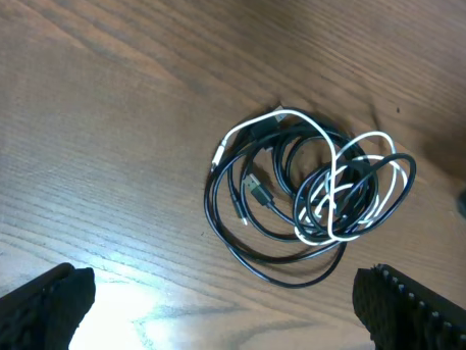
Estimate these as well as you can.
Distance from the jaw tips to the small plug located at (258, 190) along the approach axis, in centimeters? 20.6 cm forward.
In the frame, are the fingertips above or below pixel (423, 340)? In the frame, the fingertips are above pixel (423, 340).
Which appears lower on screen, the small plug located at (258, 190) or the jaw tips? In the frame, the jaw tips appear lower than the small plug located at (258, 190).
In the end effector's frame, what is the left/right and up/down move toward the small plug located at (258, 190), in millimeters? It's 32 mm to the right and 88 mm down.
